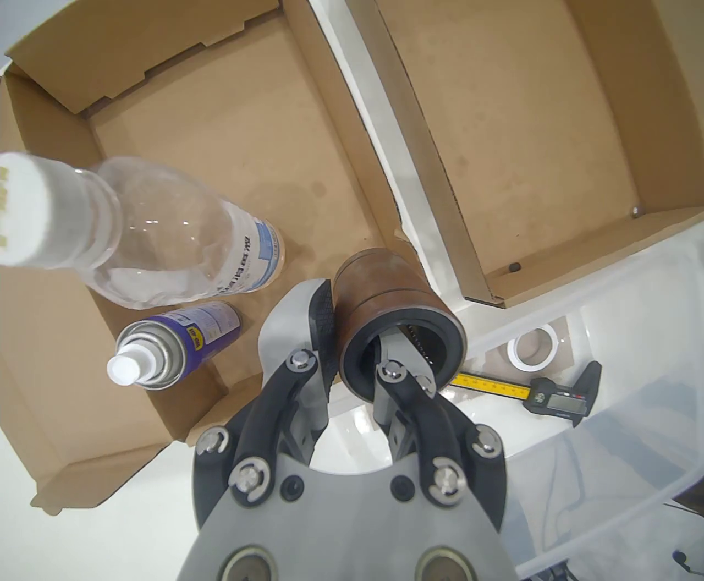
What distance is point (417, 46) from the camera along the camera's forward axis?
0.219 meters

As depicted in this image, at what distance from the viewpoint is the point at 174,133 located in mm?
226

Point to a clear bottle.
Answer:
(165, 236)

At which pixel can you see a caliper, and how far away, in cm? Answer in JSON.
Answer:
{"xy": [550, 393], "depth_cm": 24.5}

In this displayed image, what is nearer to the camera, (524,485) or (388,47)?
(388,47)

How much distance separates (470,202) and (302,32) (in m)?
0.193

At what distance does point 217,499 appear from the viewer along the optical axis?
62mm

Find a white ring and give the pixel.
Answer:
(532,346)

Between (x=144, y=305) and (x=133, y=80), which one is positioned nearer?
(x=144, y=305)

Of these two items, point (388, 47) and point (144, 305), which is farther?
point (388, 47)

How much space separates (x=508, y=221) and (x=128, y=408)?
1.165 ft

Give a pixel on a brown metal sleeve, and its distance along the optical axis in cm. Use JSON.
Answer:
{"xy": [395, 308], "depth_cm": 10.5}

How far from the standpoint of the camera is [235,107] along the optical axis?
22.3 cm

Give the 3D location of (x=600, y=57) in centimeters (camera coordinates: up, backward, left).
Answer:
(22.6, -20.9, -23.7)

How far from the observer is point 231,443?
0.240 feet

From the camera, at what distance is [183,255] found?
10.5 cm

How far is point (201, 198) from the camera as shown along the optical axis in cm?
10.6

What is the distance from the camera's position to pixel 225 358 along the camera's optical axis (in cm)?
25.2

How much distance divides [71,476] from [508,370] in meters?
0.403

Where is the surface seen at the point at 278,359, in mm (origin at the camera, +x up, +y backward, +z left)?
(-23, -103, 26)

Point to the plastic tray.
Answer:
(648,308)

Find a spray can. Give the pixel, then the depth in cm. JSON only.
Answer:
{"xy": [176, 341], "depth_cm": 15.3}
